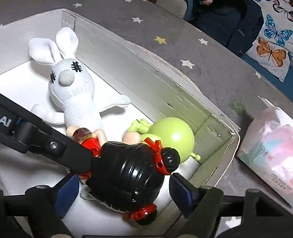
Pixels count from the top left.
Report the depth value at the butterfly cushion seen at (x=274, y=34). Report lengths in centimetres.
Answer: That's 117 cm.
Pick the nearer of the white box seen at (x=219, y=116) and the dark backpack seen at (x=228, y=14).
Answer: That's the white box.
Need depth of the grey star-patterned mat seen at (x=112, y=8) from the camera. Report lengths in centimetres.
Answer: 45 cm from the camera.
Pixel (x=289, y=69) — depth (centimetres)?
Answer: I'd estimate 130 cm.
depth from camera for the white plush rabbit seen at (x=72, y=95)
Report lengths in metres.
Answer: Somewhere near 0.21 m.
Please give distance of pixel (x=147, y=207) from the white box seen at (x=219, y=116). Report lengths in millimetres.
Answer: About 115 mm.
